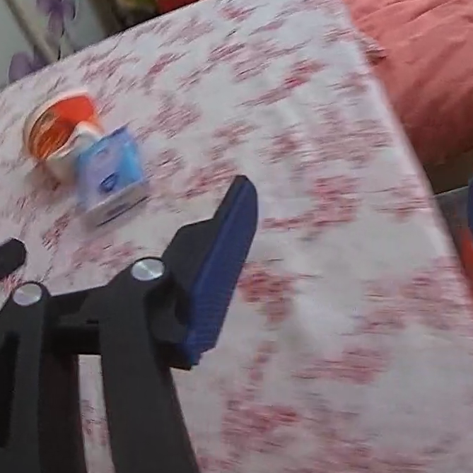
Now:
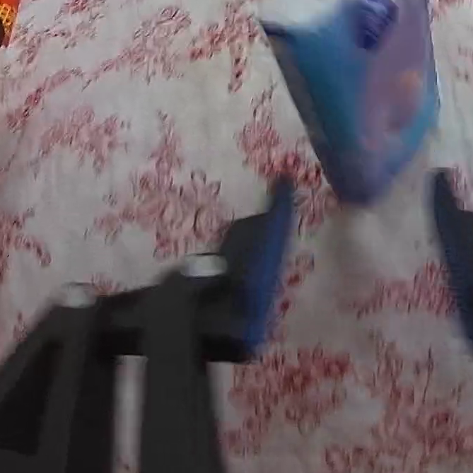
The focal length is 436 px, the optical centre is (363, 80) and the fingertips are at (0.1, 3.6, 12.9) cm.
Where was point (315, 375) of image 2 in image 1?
[276, 421]
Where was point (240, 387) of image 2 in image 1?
[227, 430]
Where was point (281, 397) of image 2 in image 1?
[253, 436]
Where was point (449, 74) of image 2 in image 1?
[372, 209]
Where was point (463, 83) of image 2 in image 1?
[382, 215]
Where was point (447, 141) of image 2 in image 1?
[367, 261]
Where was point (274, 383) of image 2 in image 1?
[248, 427]
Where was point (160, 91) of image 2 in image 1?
[164, 223]
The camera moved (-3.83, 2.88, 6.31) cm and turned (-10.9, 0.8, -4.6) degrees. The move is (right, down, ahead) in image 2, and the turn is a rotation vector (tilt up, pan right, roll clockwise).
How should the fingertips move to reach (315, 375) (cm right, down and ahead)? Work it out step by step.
In image 1: (276, 421)
Lens distortion: too large to triangulate
Depth by eye ≈ 11.4 cm
Right of the camera ≈ -1.5 cm
Down from the camera ≈ 9.3 cm
Offset = (right, down, depth) - fingertips = (-1.5, 9.3, 11.4) - (0.1, 3.6, 12.9) = (-1.6, 5.7, -1.5) cm
Between the fingers? no
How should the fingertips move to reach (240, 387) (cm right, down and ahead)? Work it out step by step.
In image 1: (227, 430)
Lens distortion: too large to triangulate
Depth by eye ≈ 11.2 cm
Right of the camera ≈ -4.0 cm
Down from the camera ≈ 10.0 cm
Offset = (right, down, depth) - fingertips = (-4.0, 10.0, 11.2) - (0.1, 3.6, 12.9) = (-4.1, 6.4, -1.7) cm
Between the fingers? no
